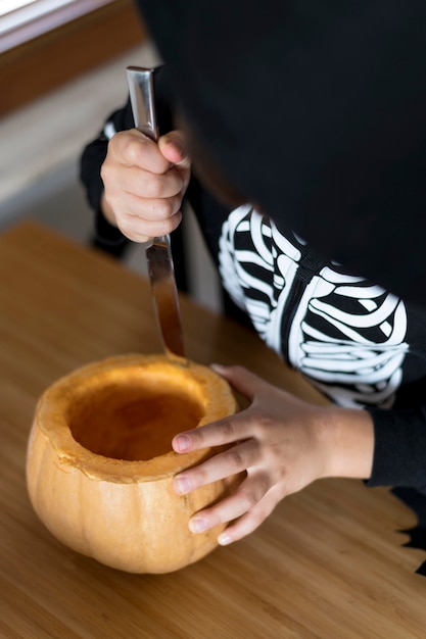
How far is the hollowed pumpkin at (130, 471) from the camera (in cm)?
61.7
